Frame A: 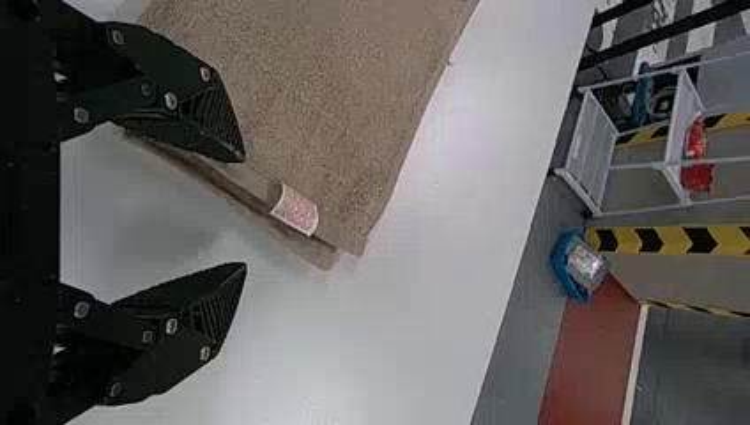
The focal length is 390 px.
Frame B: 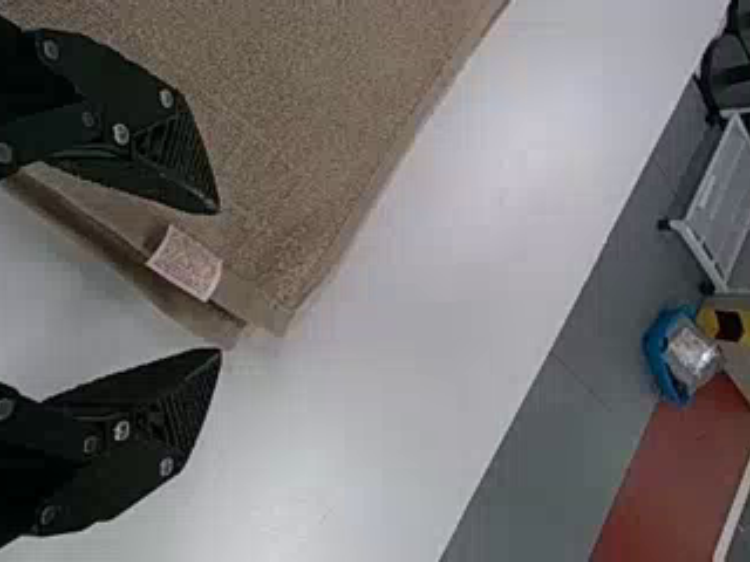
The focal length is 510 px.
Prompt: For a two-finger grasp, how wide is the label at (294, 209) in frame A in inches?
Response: Looks like 0.7in.

